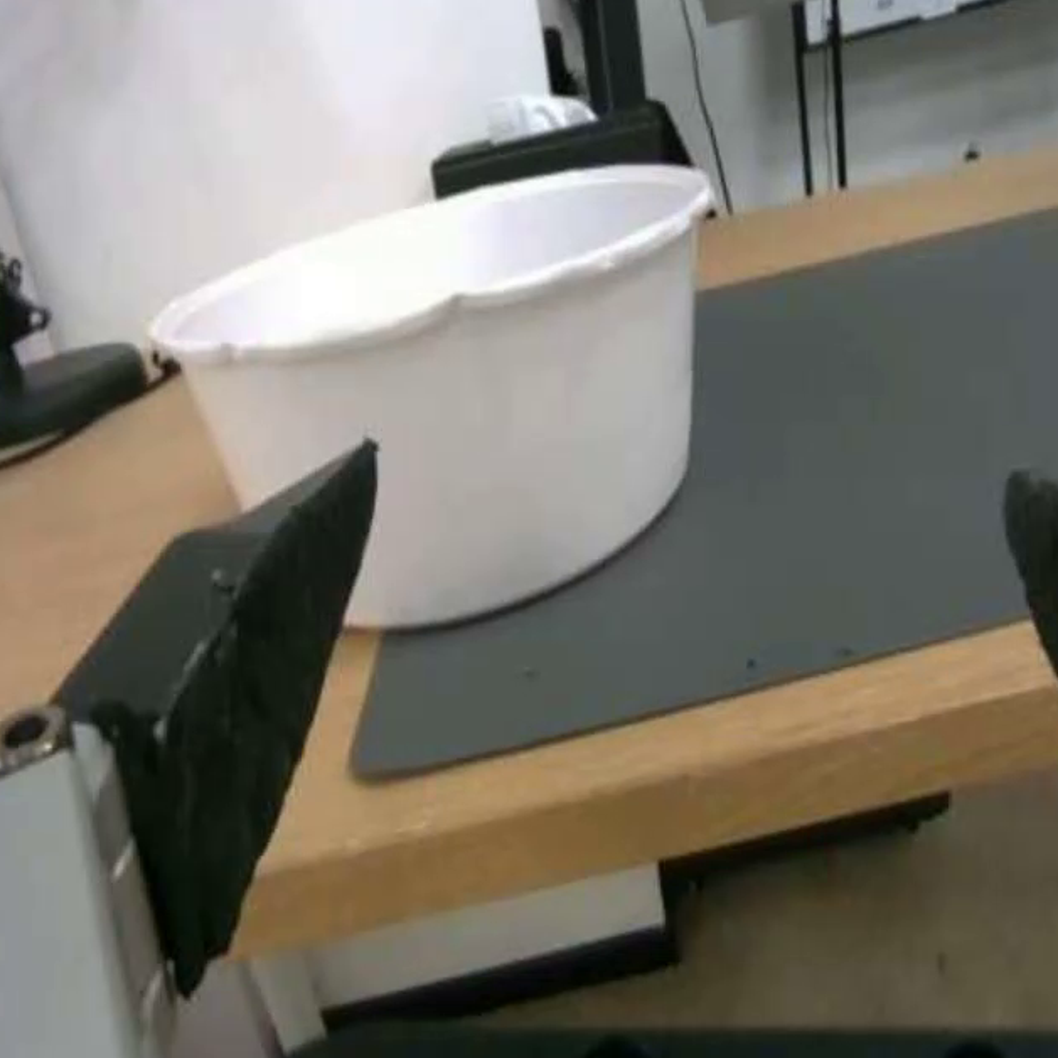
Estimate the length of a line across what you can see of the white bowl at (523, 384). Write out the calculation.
Physical size ≈ 18.0 cm
Opposite edges: (231, 481), (692, 328)
Size in the image = √((692 − 231)² + (481 − 328)²) = 486 px
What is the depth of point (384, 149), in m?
0.82
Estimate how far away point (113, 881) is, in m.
0.07
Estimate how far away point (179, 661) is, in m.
0.08
